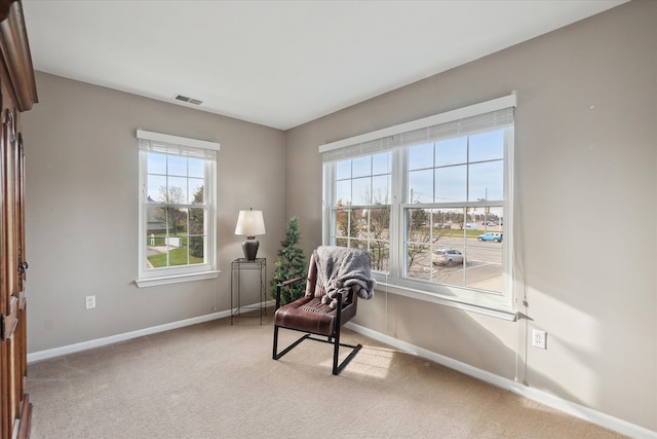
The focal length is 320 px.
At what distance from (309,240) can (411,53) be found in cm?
243

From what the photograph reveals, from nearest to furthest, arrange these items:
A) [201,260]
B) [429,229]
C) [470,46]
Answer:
[470,46] < [429,229] < [201,260]

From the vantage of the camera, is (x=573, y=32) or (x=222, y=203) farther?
(x=222, y=203)

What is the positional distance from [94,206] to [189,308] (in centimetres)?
147

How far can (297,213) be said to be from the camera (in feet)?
14.1

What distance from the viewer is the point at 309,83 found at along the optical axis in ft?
9.78

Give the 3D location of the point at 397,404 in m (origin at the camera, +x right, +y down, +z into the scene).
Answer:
(0.47, 1.26, 2.15)

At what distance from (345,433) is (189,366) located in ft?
4.93

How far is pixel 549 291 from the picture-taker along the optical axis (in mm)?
2156

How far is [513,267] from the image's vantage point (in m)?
2.34

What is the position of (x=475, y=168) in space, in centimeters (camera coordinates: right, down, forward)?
(121, -42, 260)

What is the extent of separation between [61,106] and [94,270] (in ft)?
4.98

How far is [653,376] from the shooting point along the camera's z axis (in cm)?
178

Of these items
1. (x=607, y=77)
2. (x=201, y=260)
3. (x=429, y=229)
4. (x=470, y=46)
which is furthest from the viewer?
(x=201, y=260)

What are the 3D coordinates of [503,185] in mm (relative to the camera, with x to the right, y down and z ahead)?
(1350, -261, 2434)

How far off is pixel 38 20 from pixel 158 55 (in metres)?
0.70

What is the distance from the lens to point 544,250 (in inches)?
86.0

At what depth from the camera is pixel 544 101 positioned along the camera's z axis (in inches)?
85.7

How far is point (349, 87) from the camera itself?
3072mm

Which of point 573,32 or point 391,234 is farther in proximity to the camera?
point 391,234

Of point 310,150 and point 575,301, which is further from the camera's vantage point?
point 310,150

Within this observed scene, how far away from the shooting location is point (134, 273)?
327 cm

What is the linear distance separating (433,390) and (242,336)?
196 cm
